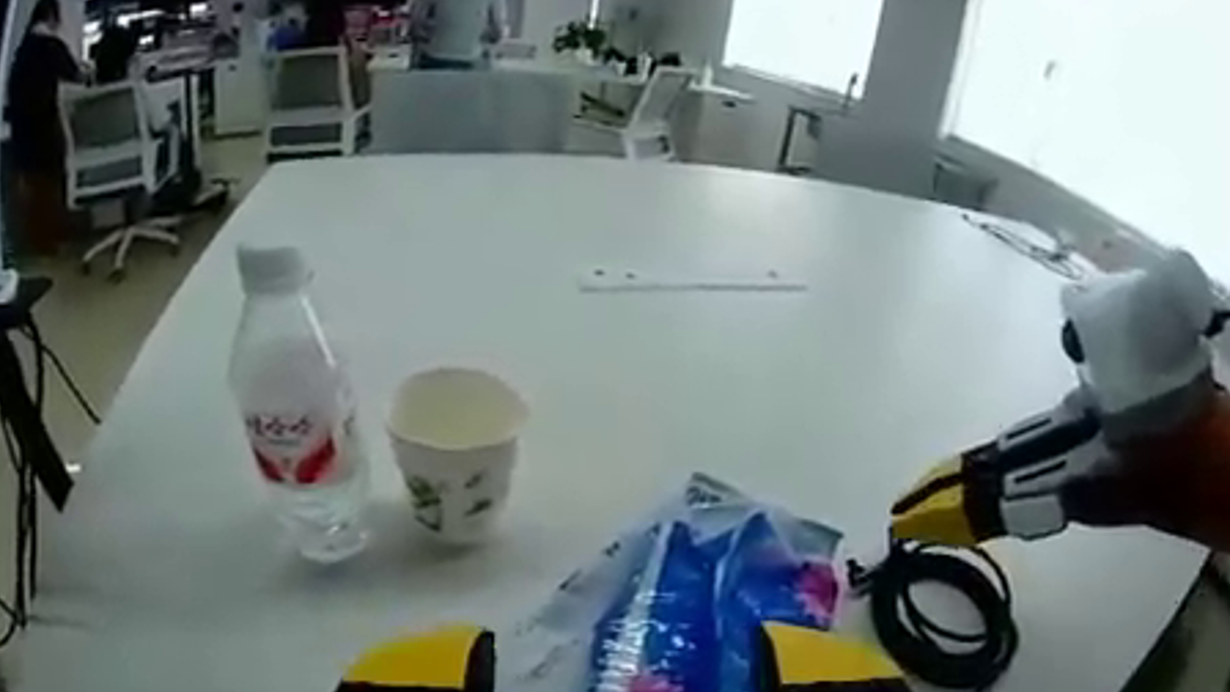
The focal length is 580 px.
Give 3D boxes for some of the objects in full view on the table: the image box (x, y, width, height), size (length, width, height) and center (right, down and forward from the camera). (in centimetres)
white paper cup: [387, 368, 140, 176]; [6.8, 6.0, 7.9]; [-8.5, 6.4, 29.7] cm

